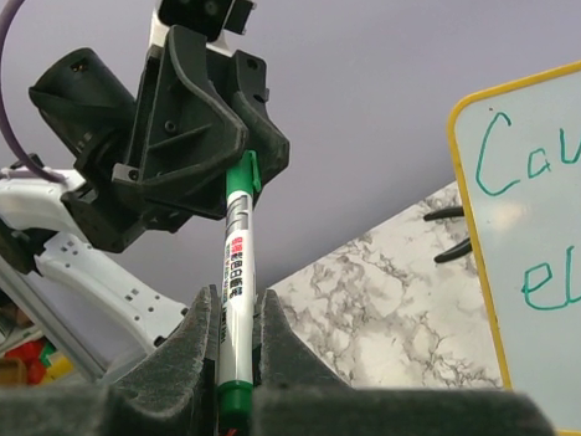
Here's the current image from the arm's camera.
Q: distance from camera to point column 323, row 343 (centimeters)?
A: 64.2 cm
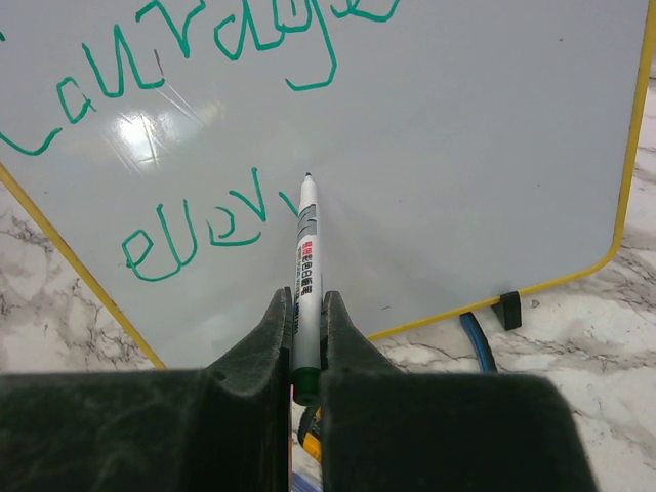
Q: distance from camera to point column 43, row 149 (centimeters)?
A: 20.3 cm
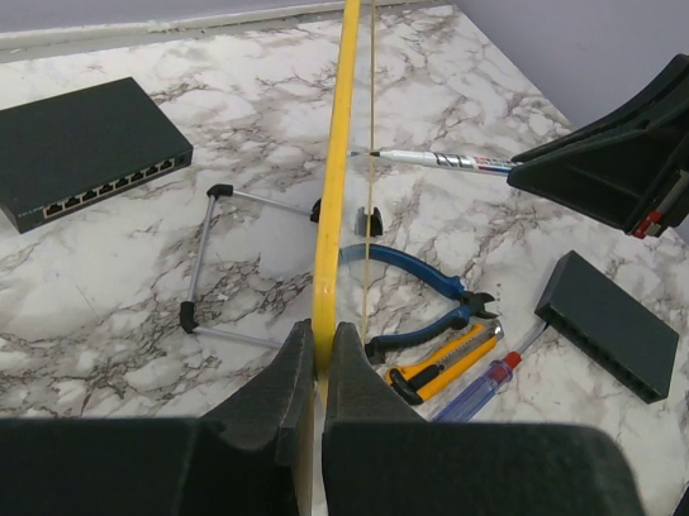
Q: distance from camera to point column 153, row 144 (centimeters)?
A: 44.7 cm
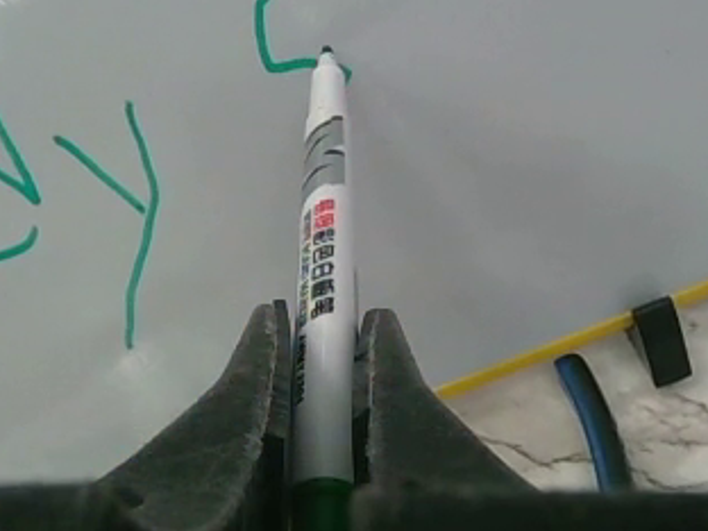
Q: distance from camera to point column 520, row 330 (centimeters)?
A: 28.3 cm
